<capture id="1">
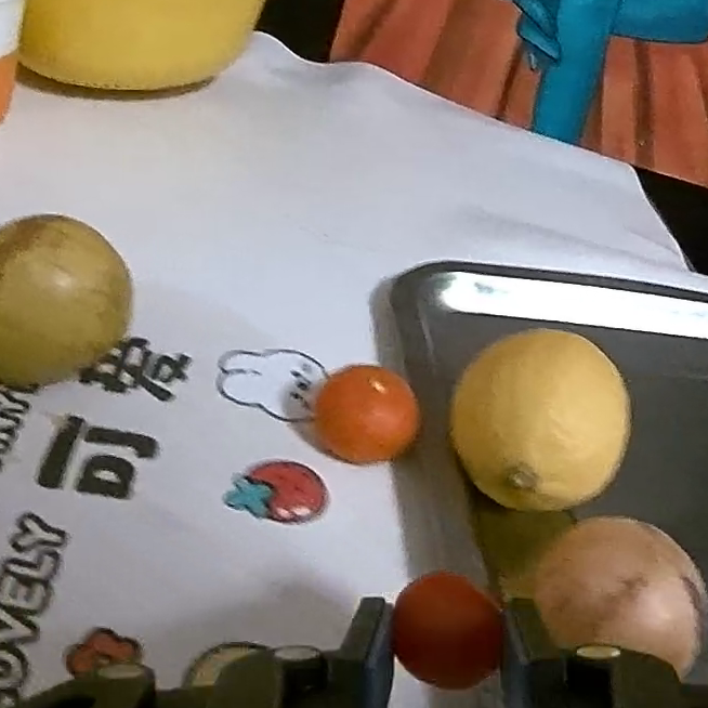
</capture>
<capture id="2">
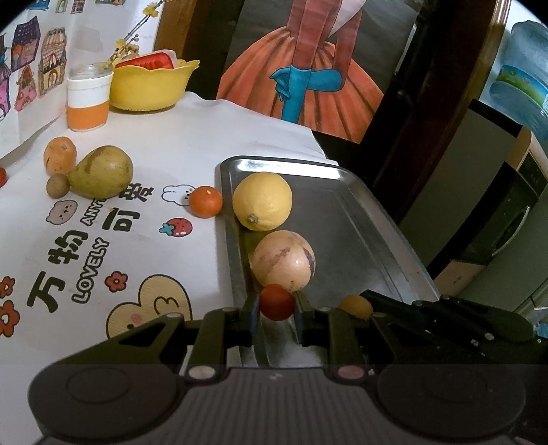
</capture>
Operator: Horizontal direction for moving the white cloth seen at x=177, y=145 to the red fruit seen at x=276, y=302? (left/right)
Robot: right
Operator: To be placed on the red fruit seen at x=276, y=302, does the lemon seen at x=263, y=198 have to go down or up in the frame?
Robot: down
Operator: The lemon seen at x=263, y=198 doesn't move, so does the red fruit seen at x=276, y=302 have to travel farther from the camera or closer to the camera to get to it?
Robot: farther
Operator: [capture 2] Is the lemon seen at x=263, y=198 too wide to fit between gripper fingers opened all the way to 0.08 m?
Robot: no
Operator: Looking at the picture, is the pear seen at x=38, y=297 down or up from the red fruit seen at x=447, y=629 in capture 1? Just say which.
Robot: up
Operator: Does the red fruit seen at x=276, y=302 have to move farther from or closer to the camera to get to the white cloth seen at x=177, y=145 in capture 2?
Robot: farther
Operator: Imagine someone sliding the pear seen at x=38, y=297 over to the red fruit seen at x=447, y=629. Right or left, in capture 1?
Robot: right
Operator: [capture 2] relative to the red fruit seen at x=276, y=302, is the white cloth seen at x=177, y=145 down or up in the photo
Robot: up
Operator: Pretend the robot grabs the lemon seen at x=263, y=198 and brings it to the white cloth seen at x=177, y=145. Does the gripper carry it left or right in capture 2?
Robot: left
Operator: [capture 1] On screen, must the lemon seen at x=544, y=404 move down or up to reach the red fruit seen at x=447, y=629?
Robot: down
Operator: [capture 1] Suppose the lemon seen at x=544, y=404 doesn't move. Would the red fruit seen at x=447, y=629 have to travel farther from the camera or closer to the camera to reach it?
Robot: farther
